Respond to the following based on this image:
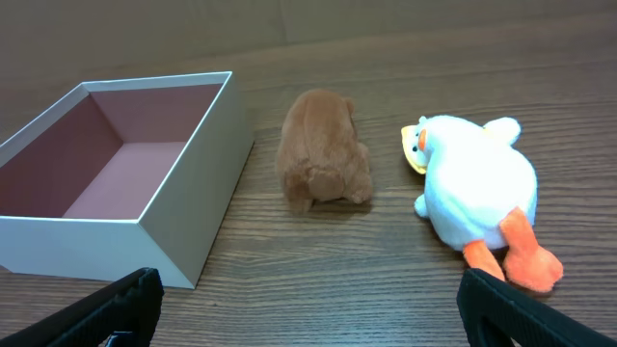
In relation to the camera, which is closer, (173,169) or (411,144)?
(173,169)

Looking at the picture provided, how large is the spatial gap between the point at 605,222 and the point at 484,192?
127mm

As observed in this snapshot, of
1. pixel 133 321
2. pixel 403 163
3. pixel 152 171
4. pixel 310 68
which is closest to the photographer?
pixel 133 321

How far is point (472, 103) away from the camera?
1.242 ft

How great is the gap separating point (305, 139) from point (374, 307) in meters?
0.142

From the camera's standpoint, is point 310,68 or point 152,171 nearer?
point 152,171

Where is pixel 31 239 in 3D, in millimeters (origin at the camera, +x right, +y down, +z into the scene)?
(-206, 51, 233)

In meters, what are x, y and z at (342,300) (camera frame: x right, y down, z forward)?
(0.028, 0.096, 0.233)

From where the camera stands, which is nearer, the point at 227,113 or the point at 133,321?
the point at 133,321

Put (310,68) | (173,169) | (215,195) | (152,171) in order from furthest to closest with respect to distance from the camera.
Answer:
(310,68) → (152,171) → (215,195) → (173,169)

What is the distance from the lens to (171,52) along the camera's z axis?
2.009 feet

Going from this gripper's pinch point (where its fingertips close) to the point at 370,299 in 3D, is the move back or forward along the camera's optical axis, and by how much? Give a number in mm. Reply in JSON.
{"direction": "forward", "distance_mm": 136}

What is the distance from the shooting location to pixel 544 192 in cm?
27.3

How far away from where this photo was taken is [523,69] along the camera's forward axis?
41.6 centimetres

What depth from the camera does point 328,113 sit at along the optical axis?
0.278m

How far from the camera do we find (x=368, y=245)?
0.860 ft

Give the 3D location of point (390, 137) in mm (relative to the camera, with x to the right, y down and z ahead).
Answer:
(97, -40, 357)

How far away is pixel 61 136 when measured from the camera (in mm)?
331

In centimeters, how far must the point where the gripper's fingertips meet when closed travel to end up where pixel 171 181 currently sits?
15.9

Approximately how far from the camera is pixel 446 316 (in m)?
0.214

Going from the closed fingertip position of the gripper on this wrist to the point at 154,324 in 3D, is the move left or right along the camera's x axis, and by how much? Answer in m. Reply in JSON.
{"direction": "left", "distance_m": 0.045}

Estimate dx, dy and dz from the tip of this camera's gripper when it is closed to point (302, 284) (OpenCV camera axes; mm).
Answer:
(-3, 54, 152)

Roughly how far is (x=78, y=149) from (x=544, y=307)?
424 millimetres

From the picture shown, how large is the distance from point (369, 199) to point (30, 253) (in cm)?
29.2

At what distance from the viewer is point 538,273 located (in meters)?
0.202

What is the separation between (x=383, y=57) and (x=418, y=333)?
16.17 inches

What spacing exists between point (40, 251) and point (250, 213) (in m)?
0.169
